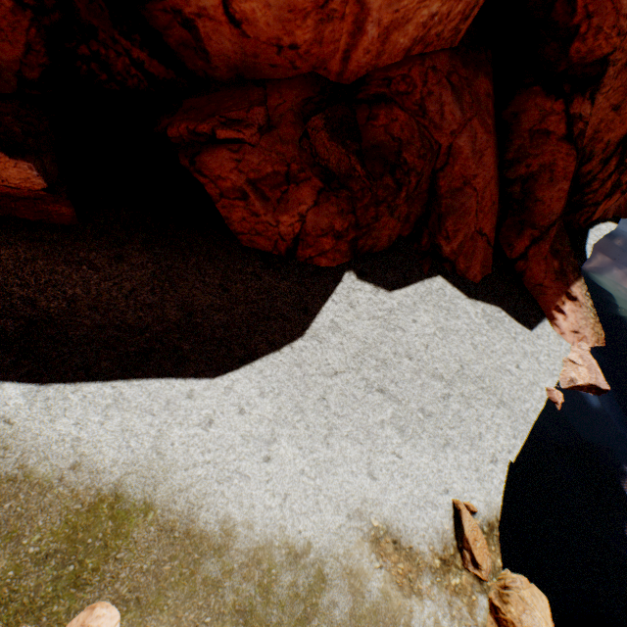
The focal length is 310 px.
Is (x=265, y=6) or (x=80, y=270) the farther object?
(x=265, y=6)

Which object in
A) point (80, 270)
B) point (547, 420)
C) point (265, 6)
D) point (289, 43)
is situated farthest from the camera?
point (547, 420)

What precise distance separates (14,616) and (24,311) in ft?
18.1

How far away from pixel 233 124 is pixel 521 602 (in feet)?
45.2

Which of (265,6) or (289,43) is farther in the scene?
(289,43)

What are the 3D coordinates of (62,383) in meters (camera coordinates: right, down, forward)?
(-5.33, 1.48, 6.64)

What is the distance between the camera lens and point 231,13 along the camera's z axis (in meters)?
9.47

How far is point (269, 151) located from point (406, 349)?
7.03 meters

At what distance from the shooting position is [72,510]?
5559mm

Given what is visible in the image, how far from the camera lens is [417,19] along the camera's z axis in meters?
9.52

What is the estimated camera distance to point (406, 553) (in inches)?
277

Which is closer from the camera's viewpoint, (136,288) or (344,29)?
(136,288)

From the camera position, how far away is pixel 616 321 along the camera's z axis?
16.4 m

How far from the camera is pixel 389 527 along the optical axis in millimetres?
7133

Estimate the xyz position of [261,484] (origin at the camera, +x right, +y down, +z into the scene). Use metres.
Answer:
(-1.10, 3.60, 6.60)

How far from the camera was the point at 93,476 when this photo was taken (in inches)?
232

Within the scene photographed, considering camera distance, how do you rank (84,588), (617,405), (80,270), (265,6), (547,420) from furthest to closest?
(617,405) > (547,420) > (265,6) > (80,270) > (84,588)

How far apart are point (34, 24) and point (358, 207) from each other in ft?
31.8

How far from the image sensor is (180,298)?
8.09m

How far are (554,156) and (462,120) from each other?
19.2 feet

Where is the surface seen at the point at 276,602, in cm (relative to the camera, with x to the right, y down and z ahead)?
(-67, 524, 570)

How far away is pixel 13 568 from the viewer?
5.06 meters

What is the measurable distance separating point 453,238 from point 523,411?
6.59m
